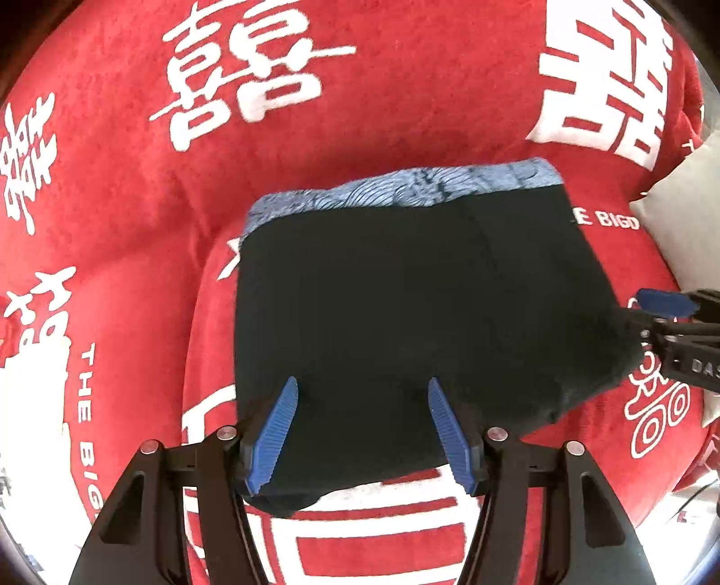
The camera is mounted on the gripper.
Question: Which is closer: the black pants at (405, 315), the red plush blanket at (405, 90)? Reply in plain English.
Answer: Depth-wise, of the black pants at (405, 315) and the red plush blanket at (405, 90), the nearer is the black pants.

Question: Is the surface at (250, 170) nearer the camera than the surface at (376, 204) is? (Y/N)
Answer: N.

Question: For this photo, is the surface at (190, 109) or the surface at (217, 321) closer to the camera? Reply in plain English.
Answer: Comparing how far the surface at (190, 109) and the surface at (217, 321) are from the camera, the nearer is the surface at (190, 109).

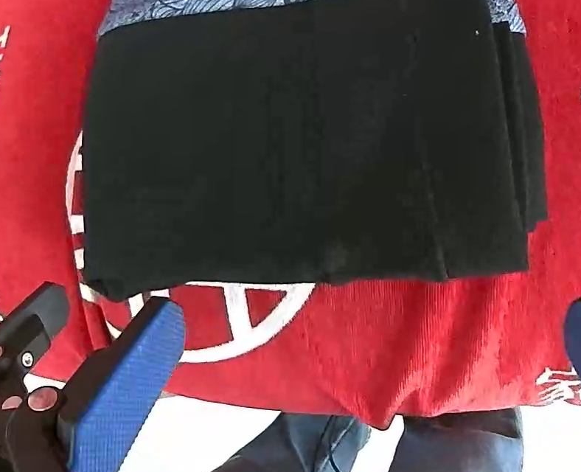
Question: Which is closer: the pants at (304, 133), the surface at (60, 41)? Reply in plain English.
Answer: Depth-wise, of the pants at (304, 133) and the surface at (60, 41), the nearer is the pants at (304, 133).

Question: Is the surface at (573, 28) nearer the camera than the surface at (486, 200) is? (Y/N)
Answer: N.

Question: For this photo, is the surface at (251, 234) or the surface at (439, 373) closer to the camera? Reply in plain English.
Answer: Comparing how far the surface at (251, 234) and the surface at (439, 373) are from the camera, the nearer is the surface at (251, 234).

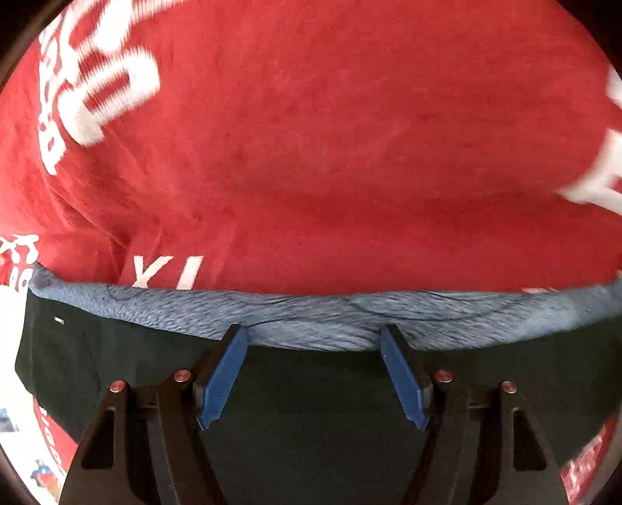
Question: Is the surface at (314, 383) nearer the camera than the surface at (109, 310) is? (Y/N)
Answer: Y.

